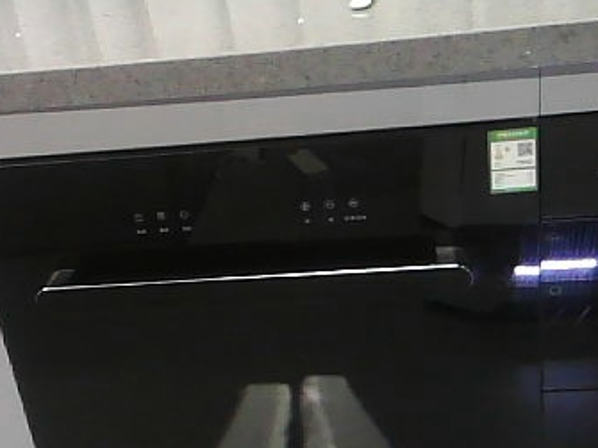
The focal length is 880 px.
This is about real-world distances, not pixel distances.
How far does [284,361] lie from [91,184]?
0.283m

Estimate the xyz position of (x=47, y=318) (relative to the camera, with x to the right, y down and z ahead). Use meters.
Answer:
(-0.276, 0.104, 0.977)

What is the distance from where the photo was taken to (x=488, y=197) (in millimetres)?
881

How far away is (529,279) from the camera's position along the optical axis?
3.003 feet

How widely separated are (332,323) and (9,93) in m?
0.405

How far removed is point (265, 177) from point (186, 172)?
0.080 metres

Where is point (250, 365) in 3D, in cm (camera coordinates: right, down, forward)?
(-5.4, 15.6, 98.4)

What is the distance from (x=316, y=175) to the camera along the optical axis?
0.886 metres

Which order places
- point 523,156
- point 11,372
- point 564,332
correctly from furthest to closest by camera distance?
point 11,372 → point 564,332 → point 523,156

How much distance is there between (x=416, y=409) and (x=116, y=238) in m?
0.380

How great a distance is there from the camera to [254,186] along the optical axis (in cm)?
89.7

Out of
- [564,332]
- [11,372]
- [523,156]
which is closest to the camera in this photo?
[523,156]

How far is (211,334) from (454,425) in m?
0.290

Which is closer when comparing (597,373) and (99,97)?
(99,97)

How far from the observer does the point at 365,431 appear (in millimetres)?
103

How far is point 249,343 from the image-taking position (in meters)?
0.971

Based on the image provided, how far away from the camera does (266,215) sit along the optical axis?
2.982 ft

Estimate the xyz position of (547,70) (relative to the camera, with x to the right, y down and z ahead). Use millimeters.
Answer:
(224, -139, 811)

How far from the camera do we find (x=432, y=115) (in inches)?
33.35

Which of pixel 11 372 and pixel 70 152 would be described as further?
pixel 11 372

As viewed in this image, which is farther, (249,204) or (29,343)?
(29,343)

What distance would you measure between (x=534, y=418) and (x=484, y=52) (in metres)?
0.422

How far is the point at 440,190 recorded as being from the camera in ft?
2.890
